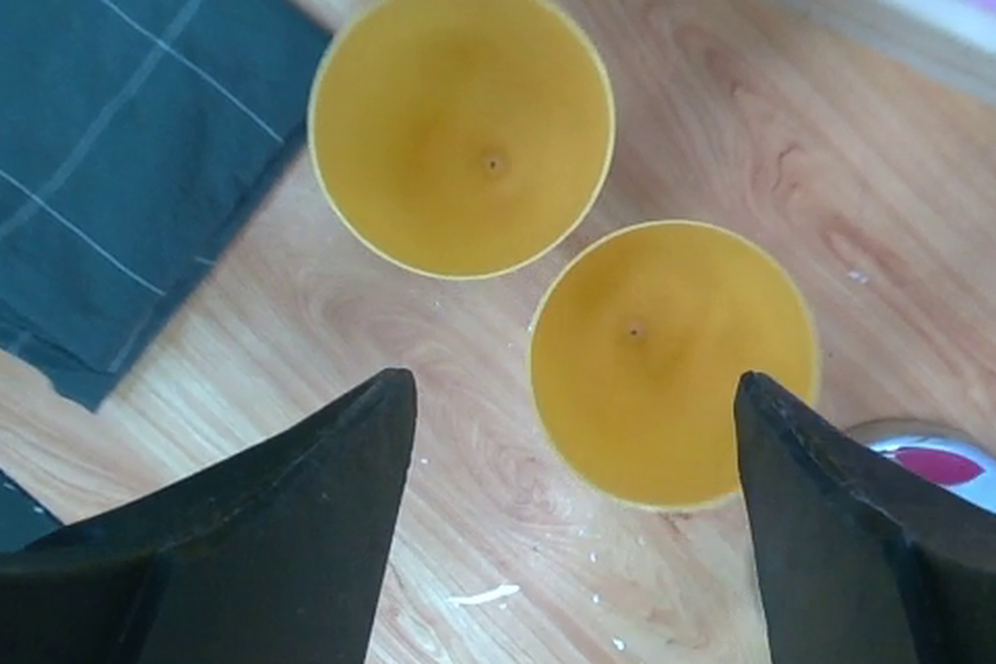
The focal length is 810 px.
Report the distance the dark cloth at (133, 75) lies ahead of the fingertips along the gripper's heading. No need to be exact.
It's 8 in.
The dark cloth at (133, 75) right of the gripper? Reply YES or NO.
NO
